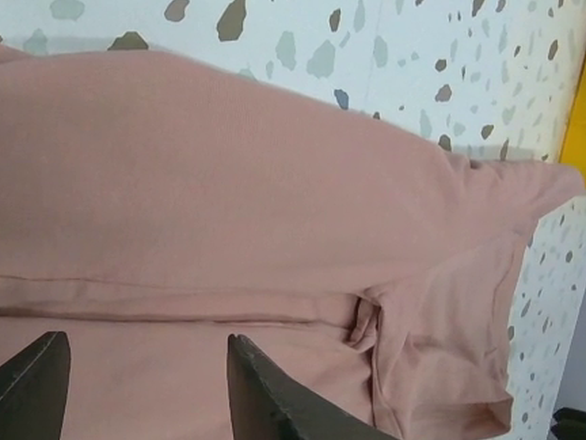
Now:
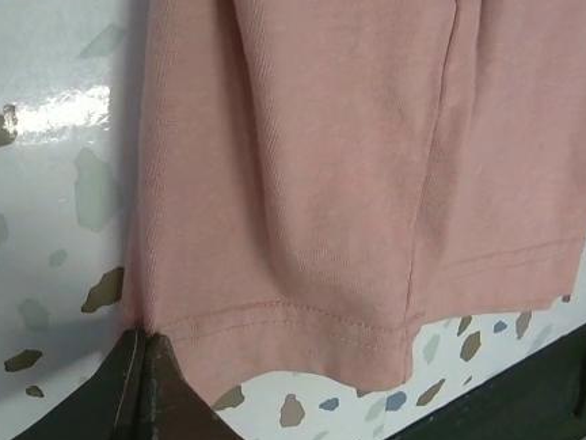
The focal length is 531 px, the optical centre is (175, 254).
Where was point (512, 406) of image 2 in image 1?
out of view
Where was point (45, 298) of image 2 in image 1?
out of view
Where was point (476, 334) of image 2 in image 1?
out of view
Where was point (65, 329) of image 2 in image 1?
out of view
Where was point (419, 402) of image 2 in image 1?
out of view
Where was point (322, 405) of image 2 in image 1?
out of view
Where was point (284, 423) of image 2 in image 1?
out of view
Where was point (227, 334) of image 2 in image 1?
out of view
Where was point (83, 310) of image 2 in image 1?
out of view
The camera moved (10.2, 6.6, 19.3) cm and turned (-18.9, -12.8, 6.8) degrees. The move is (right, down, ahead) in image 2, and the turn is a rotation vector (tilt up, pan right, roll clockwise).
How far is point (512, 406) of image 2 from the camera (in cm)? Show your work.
Match in image 1: out of view, so can't triangulate
Estimated depth ≈ 31.0 cm
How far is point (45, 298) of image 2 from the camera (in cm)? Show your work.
Match in image 1: out of view, so can't triangulate
Estimated depth ≈ 14.1 cm
